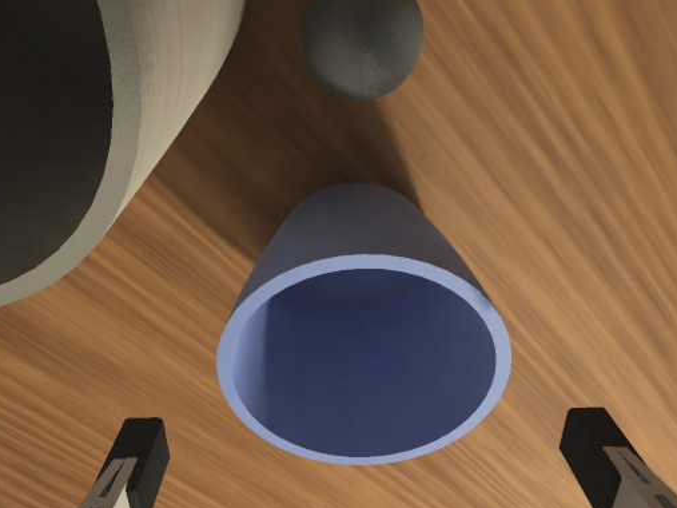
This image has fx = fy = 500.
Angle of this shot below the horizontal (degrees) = 57
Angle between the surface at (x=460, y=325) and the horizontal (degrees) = 80
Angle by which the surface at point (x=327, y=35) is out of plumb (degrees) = 54
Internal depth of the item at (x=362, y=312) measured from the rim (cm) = 6.6
